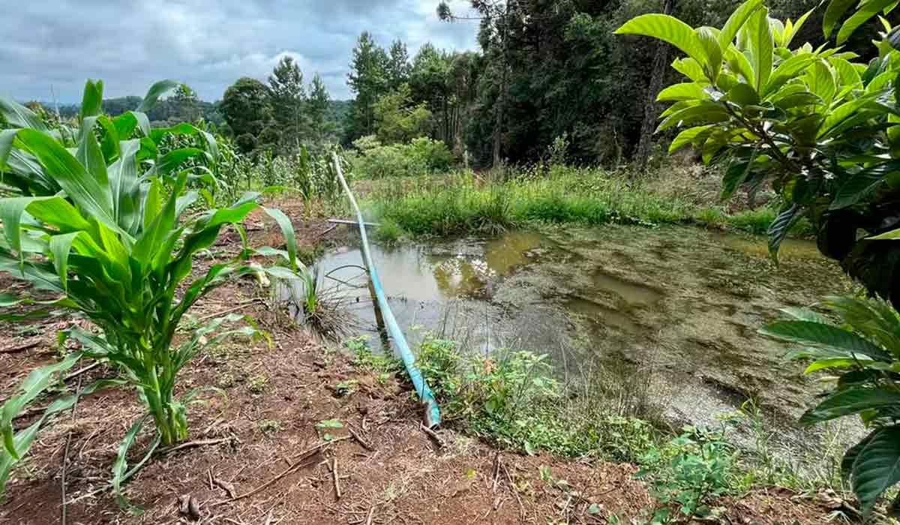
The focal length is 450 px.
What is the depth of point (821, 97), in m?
0.748
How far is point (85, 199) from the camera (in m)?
0.948
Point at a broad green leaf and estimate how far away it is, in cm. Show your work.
Location: (823, 337)
Endpoints: (766, 325), (889, 355)
Size in pixels = √((889 − 766)² + (355 − 325)²) = 127 px
Physical size ≈ 22.0 cm
Depth = focal length × physical size / size in pixels = 450 × 22.0 / 127 = 78.0 cm
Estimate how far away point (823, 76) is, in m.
0.761
